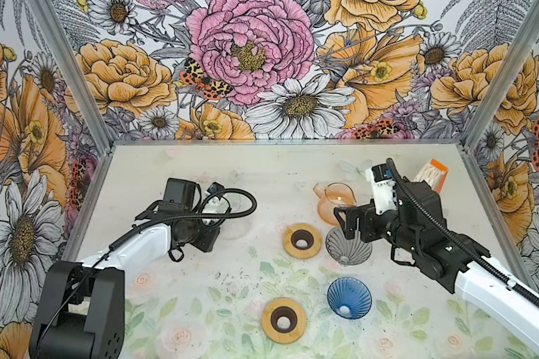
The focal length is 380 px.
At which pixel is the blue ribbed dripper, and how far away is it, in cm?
(349, 298), 88.3 cm
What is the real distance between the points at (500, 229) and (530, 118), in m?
0.316
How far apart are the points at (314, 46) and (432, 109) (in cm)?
44.2
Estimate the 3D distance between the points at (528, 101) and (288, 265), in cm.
76.0
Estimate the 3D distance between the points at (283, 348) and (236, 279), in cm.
19.6
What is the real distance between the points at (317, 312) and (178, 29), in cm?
78.4
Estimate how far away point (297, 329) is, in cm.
84.0
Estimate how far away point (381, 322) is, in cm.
87.1
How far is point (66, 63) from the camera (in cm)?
101.5
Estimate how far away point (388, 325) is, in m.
0.872
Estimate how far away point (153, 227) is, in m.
0.629
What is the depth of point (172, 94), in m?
1.141
